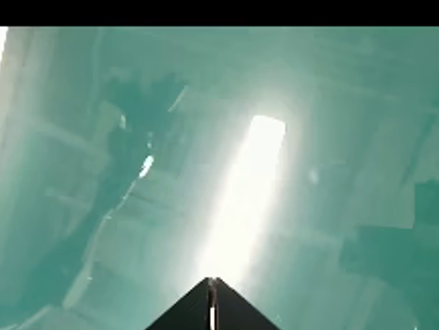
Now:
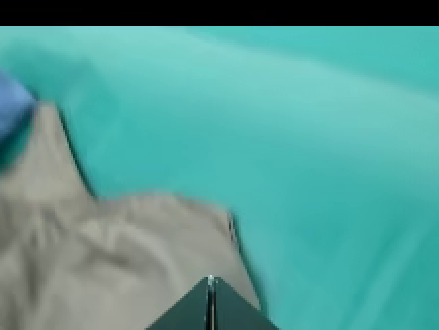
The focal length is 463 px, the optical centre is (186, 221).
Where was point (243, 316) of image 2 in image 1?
on the gripper
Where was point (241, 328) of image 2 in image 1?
on the gripper
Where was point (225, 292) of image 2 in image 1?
on the gripper
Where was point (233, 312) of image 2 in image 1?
on the gripper
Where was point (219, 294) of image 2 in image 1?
on the gripper
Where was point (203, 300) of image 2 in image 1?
on the gripper
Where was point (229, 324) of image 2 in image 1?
on the gripper
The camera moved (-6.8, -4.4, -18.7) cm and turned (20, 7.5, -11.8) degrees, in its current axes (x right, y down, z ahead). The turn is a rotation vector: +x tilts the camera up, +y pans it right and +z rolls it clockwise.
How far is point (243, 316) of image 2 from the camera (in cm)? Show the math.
In image 1: it moves with the camera, so can't triangulate
Depth by eye ≈ 13.4 cm
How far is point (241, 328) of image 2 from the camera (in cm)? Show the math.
In image 1: it moves with the camera, so can't triangulate
Depth by eye ≈ 12.5 cm
